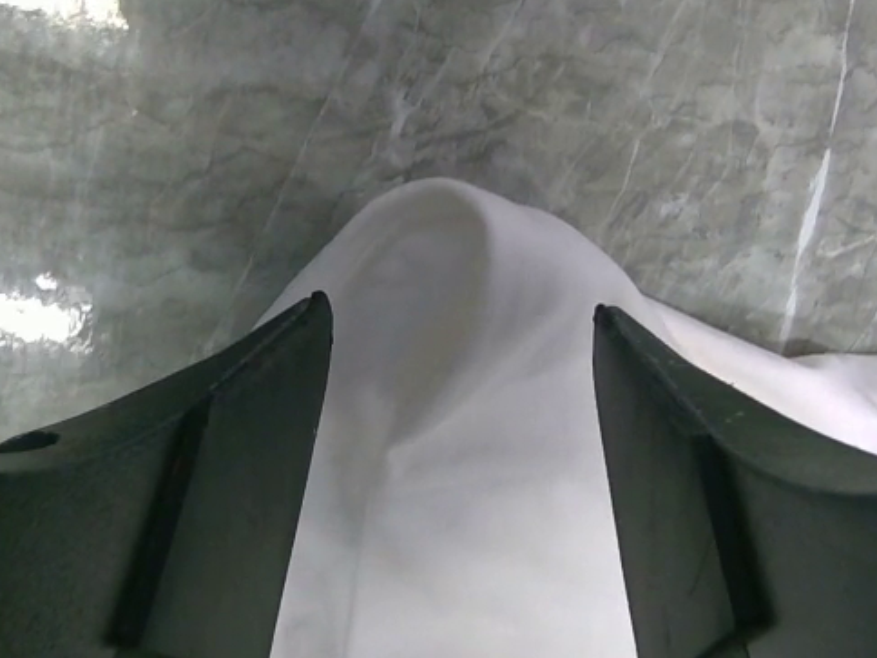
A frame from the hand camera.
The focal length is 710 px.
Checking: how far is the white fabric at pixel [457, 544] from my camera right now?
[A] 33.4 inches
[B] 7.7 inches
[C] 69.5 inches
[D] 16.0 inches
B
